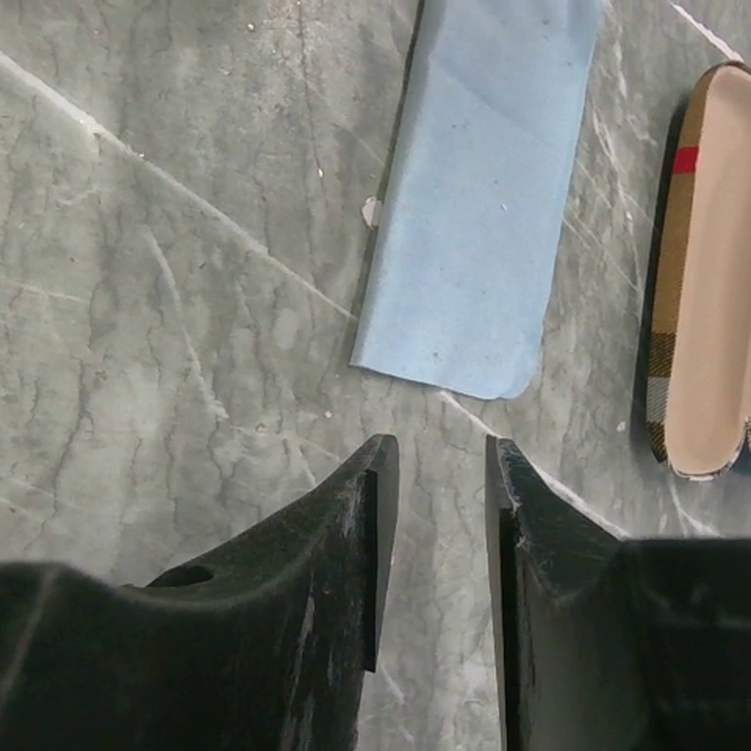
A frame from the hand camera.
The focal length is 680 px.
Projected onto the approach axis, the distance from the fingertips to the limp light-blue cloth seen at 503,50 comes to 12.4 cm.
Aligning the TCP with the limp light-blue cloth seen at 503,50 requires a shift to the right.
